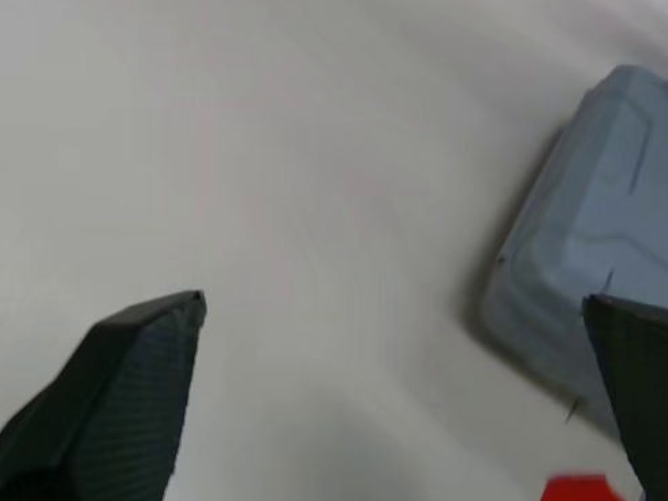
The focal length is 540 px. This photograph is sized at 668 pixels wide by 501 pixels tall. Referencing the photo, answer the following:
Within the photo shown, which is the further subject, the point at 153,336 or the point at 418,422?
the point at 418,422

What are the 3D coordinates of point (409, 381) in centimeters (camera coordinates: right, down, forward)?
(2.4, 4.2, 17.0)

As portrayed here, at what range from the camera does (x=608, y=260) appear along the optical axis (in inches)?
7.23

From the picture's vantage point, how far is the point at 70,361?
0.224 ft

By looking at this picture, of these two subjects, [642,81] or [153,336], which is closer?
[153,336]

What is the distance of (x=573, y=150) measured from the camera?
0.232 m

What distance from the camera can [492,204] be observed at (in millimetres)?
233

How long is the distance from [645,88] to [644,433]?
0.821ft

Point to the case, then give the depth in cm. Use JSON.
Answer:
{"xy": [637, 262], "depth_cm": 18.7}

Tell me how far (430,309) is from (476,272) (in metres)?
0.027

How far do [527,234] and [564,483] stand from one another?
86mm

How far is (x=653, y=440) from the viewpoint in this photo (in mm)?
76

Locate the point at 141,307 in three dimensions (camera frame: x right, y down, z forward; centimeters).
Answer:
(-3.1, 0.9, 8.6)

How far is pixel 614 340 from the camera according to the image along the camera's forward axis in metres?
0.089

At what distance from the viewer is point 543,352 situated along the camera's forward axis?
0.593 feet

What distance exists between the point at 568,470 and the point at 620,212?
98mm

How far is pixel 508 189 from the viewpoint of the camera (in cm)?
24.4

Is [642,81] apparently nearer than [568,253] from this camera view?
No
